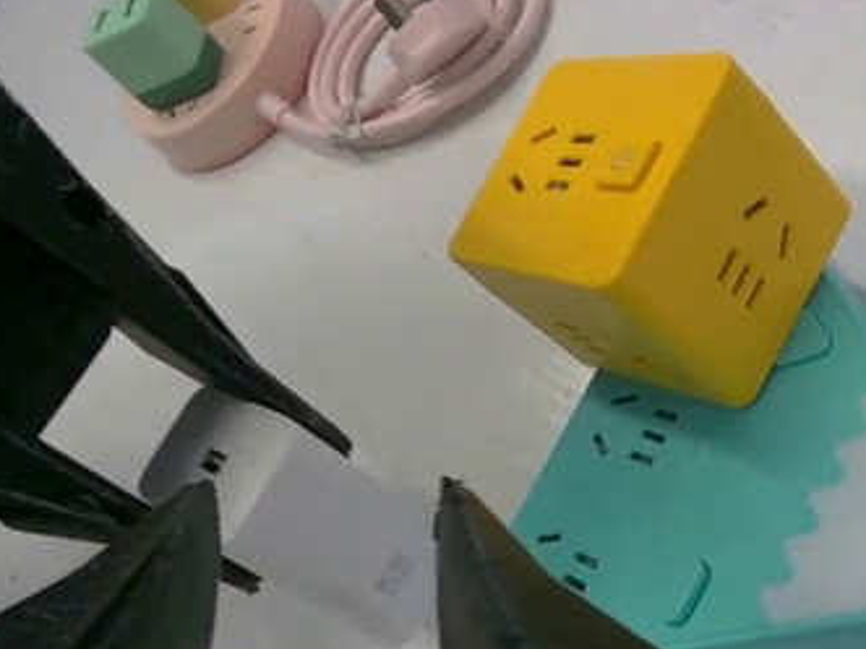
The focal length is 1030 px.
From the wrist camera's view, toward which side should the yellow cube located at (656, 217) be moved to get in line with the gripper?
A. right B. left
-> B. left
Relative to the teal socket board located at (812, 533), is the gripper positioned on the left or the right in this image?
A. right B. left
-> B. left
Which sideways direction should the gripper take to stay clear of the plug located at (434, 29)?
A. right B. left
-> B. left
